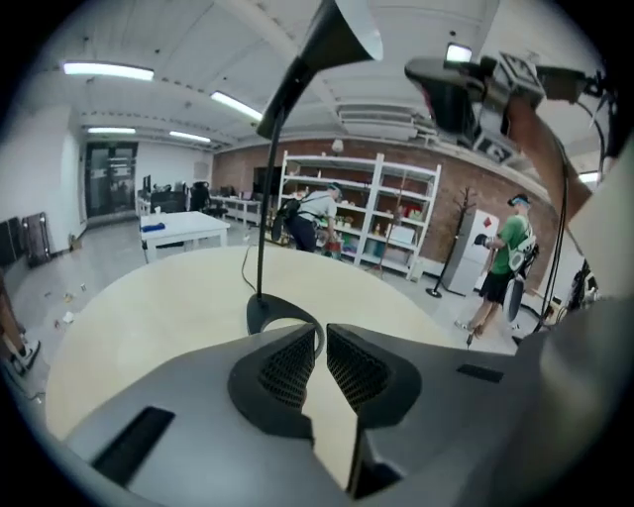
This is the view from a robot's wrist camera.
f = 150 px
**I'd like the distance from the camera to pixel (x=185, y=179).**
Approx. 175 inches.

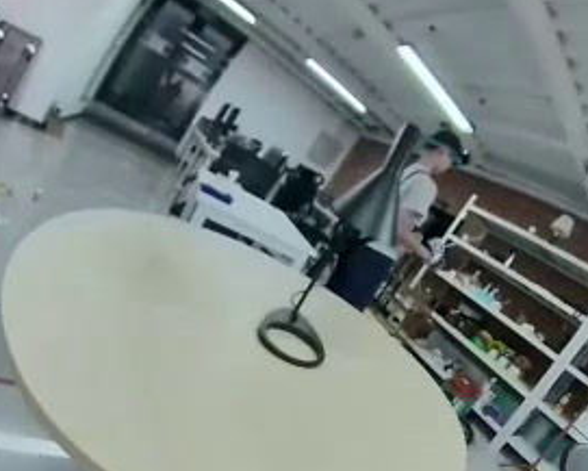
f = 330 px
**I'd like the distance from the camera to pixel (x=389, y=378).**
Approx. 29 inches.

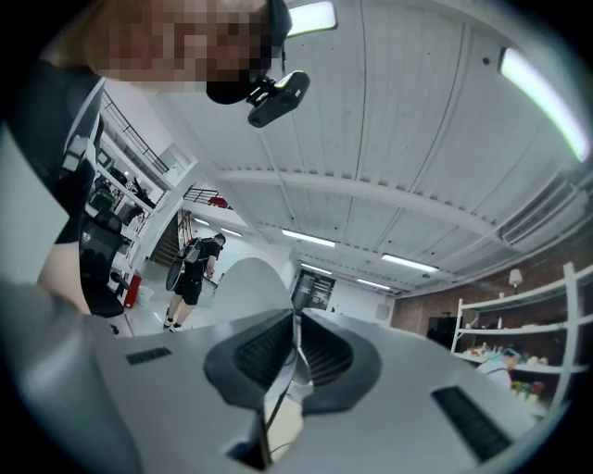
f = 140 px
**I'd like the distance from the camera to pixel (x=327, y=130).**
Approx. 50 inches.

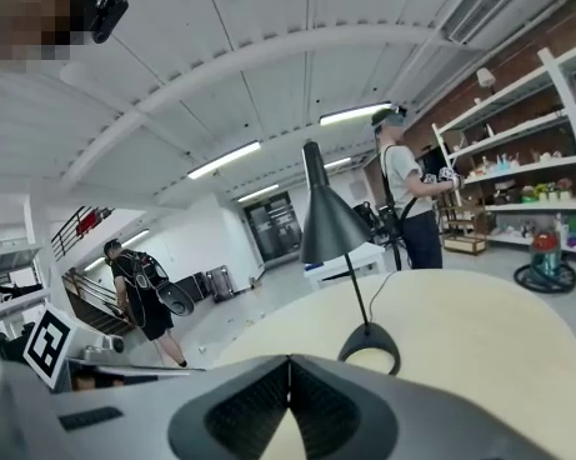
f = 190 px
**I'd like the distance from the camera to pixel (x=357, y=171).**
Approx. 200 inches.

